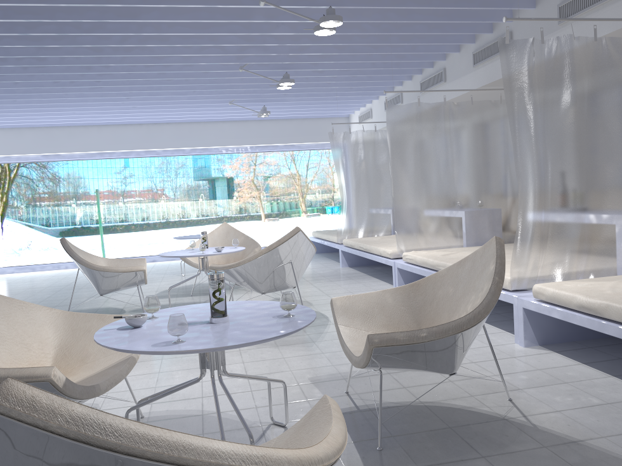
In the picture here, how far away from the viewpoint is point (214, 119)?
10059 millimetres

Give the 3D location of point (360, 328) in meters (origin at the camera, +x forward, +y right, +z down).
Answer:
(2.72, 0.24, 0.46)

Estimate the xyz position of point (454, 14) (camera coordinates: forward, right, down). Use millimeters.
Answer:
(4943, 1260, -1927)

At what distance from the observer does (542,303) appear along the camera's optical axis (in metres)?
3.20

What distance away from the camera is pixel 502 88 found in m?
5.87

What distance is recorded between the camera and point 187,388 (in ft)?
9.95

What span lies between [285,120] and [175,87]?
11.1 ft

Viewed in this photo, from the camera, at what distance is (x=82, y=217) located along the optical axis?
11.4 metres

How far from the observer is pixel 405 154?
5.55 m

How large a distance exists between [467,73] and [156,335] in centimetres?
499

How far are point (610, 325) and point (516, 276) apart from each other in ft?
2.80

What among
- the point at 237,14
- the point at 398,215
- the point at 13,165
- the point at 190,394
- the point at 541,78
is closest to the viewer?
the point at 190,394

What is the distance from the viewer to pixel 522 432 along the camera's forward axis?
2230 millimetres

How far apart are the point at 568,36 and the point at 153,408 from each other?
10.4 ft

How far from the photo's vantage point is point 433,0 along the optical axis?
453 centimetres

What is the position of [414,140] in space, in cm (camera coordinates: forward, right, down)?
(559, 103, -92)

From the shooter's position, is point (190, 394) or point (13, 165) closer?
point (190, 394)

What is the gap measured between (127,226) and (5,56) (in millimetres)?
6624

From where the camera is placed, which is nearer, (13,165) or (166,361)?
(166,361)

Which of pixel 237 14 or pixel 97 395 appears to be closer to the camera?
pixel 97 395

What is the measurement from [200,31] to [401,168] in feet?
7.40

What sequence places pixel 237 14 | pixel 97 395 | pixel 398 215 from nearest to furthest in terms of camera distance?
pixel 97 395 → pixel 237 14 → pixel 398 215

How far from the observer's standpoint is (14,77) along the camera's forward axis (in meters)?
6.19
